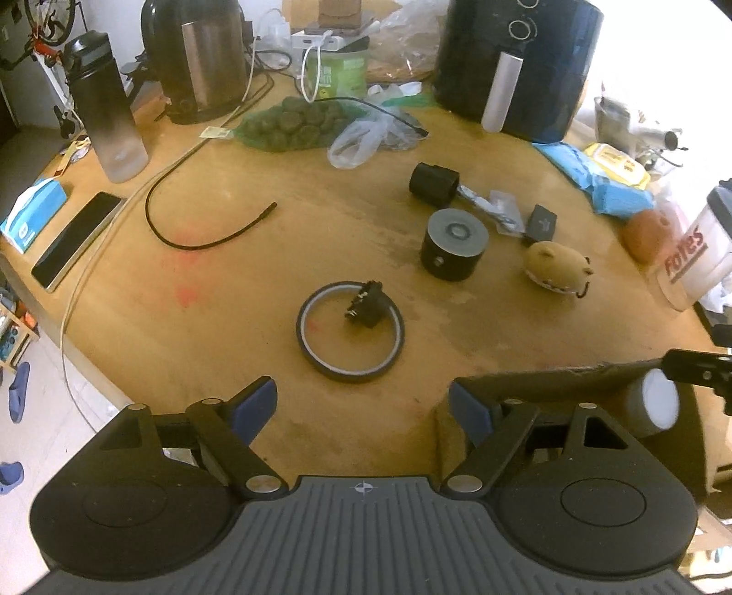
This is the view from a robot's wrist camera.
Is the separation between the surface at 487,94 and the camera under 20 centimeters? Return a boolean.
False
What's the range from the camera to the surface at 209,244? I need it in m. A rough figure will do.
Approx. 0.32 meters
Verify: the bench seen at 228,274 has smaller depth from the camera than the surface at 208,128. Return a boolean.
True
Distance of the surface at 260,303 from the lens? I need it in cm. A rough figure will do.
Approx. 29 centimeters
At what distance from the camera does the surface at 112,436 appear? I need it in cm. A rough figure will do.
Approx. 7 centimeters
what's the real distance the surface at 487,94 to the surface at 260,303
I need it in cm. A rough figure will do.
Approx. 45 centimeters
